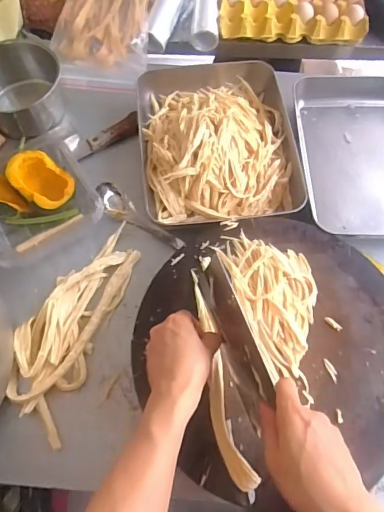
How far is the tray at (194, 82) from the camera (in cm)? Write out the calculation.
Edge pixels: (140, 140), (296, 141)
True size ≈ 24.8 cm
Size in the image = √((296 − 140)² + (141 − 140)²) = 156 px
Focal length ≈ 430 px
Distance = focal length × true size / size in the image = 430 × 24.8 / 156 = 68.4 cm
